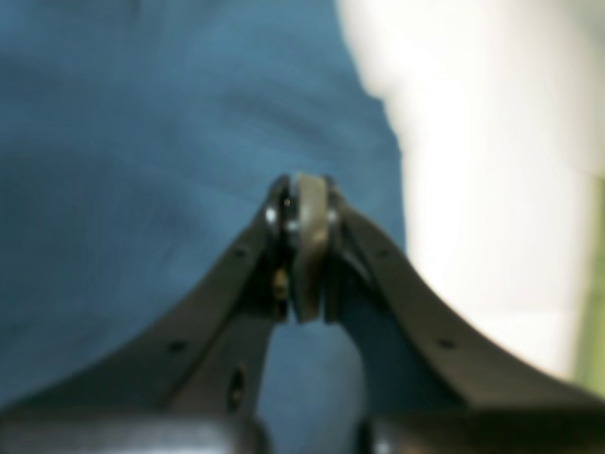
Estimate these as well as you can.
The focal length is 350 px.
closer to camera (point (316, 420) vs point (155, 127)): point (316, 420)
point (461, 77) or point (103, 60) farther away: point (461, 77)
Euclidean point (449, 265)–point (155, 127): 7.3 inches
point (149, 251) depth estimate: 6.5 inches
